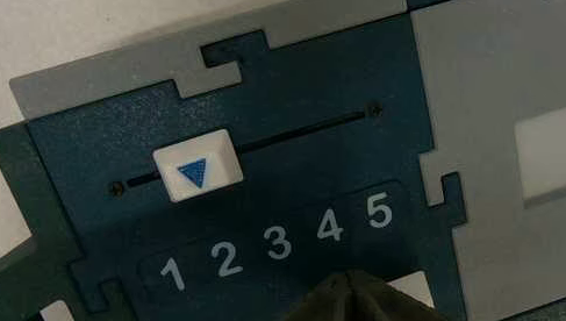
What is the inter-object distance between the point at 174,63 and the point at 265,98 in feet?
0.078

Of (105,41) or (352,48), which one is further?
(105,41)

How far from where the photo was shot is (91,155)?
130 mm

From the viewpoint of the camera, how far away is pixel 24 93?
12.6 centimetres

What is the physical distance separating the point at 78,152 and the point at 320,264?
7.1 cm

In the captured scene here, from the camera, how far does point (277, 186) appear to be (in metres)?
0.137

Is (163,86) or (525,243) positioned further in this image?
(525,243)

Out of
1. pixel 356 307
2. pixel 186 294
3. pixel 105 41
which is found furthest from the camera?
pixel 105 41

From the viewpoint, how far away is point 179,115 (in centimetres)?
13.1

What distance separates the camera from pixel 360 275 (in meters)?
0.129

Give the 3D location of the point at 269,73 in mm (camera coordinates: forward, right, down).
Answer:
(131, -3, -22)

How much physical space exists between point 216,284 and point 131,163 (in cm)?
4.1

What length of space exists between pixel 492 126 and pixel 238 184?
0.239 ft

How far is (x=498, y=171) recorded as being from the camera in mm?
144

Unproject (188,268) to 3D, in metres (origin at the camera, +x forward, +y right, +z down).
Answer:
(0.139, -0.026, 0.030)

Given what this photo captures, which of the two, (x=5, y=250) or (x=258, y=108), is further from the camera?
(x=5, y=250)

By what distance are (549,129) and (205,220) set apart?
4.01 inches

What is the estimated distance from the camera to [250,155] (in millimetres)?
134

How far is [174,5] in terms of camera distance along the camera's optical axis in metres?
0.208

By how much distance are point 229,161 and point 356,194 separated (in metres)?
0.038

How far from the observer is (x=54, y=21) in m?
0.205

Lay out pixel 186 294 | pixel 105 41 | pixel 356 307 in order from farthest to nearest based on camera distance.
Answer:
pixel 105 41, pixel 186 294, pixel 356 307

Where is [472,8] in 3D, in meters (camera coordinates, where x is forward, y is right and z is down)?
(0.133, 0.050, -0.040)
